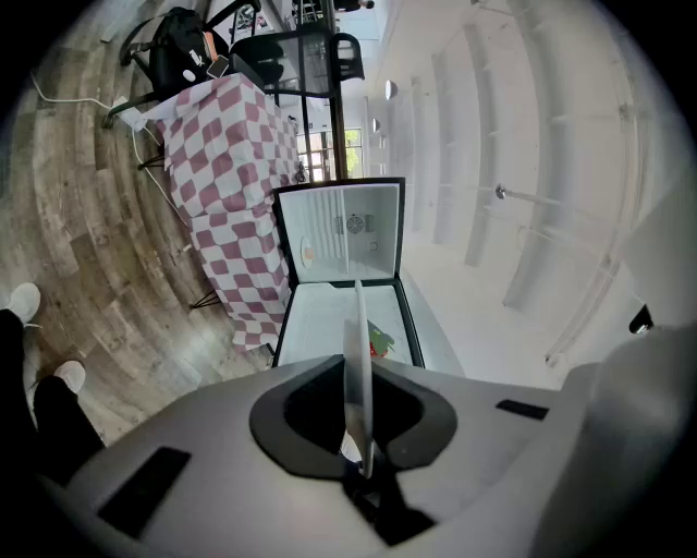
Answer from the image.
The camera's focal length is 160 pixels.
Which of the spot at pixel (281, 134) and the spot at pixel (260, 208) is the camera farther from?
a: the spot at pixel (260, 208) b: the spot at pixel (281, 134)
b: the spot at pixel (281, 134)
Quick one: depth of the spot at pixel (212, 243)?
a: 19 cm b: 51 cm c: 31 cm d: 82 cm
b: 51 cm
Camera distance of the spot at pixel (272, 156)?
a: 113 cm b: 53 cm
b: 53 cm
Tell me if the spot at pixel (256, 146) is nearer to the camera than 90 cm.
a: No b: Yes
b: Yes
